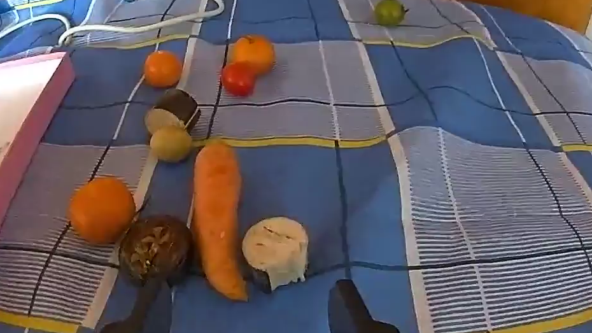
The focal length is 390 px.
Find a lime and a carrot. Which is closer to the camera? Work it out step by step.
Lime: pixel (390, 12), depth ≈ 38.6 cm
Carrot: pixel (218, 216), depth ≈ 21.1 cm
Comparison: 21.1 < 38.6
Answer: carrot
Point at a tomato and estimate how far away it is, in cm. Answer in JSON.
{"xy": [237, 79], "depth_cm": 31.3}
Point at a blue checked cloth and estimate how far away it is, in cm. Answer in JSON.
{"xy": [480, 184], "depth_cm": 23.8}
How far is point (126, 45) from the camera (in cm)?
39.3
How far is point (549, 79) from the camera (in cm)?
32.7
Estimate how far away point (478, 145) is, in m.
0.263
